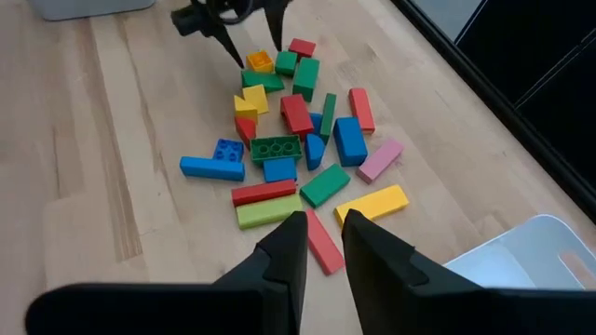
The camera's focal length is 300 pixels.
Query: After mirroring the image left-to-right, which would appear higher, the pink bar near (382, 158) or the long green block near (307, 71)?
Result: The long green block
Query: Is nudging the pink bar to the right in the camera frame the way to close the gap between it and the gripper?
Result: No
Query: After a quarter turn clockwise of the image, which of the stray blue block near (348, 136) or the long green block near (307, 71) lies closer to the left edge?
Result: The stray blue block
